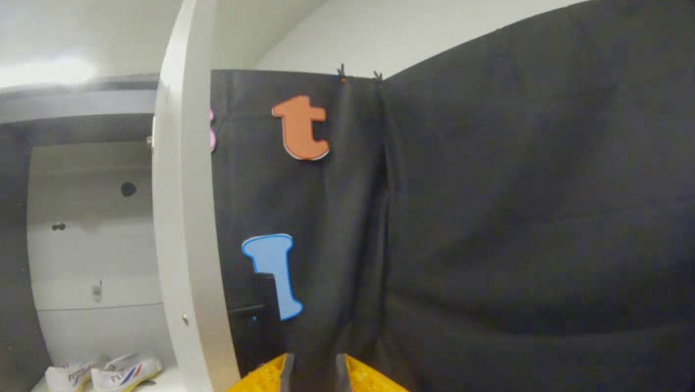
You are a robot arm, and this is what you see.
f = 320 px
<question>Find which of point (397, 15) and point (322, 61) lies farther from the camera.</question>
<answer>Point (322, 61)</answer>
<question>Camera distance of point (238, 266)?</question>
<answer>Approximately 0.914 m</answer>
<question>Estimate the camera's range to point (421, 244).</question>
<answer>Approximately 0.957 m</answer>
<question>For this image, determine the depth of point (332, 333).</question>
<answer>Approximately 0.958 m</answer>
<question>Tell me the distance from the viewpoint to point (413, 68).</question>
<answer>Approximately 1.015 m</answer>
